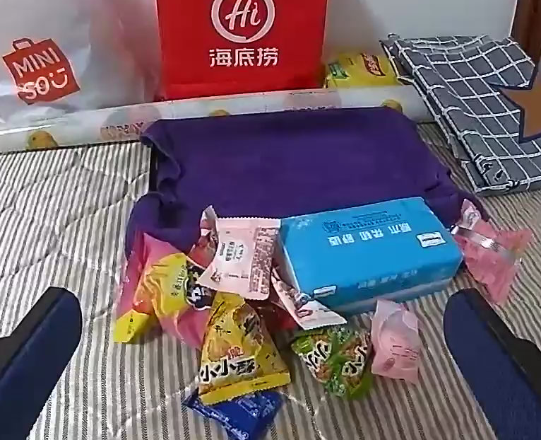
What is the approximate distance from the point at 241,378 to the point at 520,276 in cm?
31.6

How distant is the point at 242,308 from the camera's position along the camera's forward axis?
293 mm

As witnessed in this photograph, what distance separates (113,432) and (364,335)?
8.22 inches

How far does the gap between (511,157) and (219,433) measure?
19.16 inches

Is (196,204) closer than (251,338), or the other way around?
(251,338)

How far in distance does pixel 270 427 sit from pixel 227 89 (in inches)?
18.08

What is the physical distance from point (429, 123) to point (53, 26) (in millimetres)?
554

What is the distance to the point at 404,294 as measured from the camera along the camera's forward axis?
0.38 meters

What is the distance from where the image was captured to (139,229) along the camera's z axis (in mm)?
397

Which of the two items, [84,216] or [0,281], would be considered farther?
[84,216]

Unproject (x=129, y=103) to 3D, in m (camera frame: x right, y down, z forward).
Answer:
(-0.199, -0.161, 0.574)

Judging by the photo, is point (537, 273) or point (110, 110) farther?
point (110, 110)

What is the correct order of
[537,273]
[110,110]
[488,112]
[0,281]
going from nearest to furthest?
[0,281]
[537,273]
[110,110]
[488,112]

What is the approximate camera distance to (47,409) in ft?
0.96

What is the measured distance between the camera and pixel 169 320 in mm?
327

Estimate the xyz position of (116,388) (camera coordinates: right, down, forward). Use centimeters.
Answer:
(-12.2, 13.8, 31.7)

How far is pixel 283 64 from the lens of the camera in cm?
58.3

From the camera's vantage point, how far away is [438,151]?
58.0 centimetres

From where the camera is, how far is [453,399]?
1.039 ft

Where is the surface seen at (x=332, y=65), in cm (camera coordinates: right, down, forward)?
(9.9, -24.2, 65.1)

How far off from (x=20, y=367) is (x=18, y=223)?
44.4 cm

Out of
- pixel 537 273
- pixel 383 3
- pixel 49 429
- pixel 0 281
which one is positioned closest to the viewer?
pixel 49 429

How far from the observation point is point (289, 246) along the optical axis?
1.193 feet
